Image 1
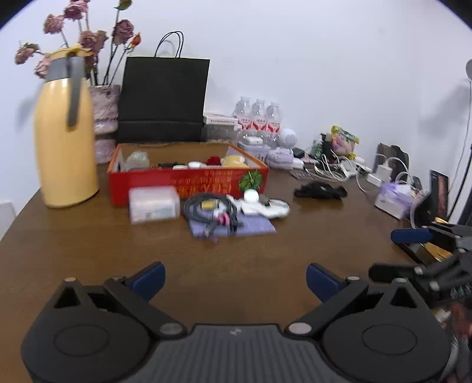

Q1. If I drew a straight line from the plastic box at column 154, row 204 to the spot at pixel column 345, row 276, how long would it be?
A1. Approximately 315 mm

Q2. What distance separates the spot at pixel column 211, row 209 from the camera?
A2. Approximately 371 mm

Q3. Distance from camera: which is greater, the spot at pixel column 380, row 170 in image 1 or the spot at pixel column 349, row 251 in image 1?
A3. The spot at pixel column 380, row 170 in image 1

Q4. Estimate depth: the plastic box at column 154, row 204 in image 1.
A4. Approximately 330 mm

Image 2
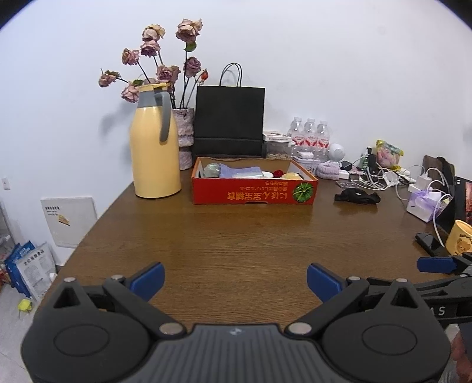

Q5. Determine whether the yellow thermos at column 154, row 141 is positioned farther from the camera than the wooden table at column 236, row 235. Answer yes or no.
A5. Yes

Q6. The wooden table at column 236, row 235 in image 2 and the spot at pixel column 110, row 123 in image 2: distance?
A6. Approximately 793 mm

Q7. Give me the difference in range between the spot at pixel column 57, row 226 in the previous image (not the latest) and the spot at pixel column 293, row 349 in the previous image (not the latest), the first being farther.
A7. Approximately 232 mm

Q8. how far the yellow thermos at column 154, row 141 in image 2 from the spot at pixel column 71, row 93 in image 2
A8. Approximately 712 mm

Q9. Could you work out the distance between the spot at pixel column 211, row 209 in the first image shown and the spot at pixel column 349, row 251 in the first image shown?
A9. Approximately 254 mm

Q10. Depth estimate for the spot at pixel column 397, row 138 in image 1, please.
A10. Approximately 1087 mm

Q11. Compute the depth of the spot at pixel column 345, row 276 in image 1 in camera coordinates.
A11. Approximately 288 mm

